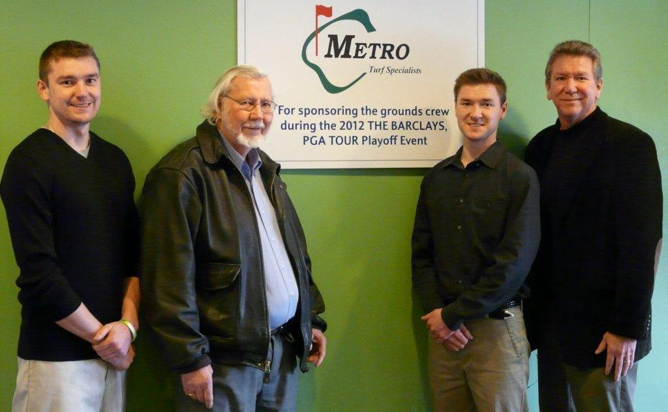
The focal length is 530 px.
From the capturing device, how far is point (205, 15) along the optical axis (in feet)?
6.94

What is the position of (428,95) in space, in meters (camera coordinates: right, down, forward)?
(0.41, -0.47, 2.30)

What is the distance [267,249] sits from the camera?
172 centimetres

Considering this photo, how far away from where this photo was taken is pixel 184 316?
1533mm

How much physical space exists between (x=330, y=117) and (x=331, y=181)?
265 mm

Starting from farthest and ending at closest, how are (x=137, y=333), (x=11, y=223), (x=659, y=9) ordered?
(x=659, y=9)
(x=137, y=333)
(x=11, y=223)

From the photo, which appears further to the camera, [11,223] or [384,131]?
[384,131]

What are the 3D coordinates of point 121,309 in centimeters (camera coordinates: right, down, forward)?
(-71, 34, 177)

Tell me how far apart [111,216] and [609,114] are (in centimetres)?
216

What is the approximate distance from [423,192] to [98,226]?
1.22 metres

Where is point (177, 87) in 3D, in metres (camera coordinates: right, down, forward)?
(-0.61, -0.47, 2.10)

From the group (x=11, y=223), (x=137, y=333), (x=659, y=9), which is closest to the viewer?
(x=11, y=223)

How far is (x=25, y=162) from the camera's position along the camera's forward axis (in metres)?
1.58

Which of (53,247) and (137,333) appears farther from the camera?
(137,333)

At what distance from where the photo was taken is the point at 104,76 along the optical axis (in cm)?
205

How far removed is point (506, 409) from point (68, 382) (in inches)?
57.5

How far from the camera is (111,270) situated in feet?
5.61

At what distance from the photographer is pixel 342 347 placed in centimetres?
228

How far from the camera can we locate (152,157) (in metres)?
2.10

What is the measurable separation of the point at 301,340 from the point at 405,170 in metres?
0.89

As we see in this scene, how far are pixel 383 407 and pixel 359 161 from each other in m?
1.07

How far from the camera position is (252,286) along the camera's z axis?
1645 mm

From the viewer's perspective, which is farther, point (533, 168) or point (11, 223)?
point (533, 168)
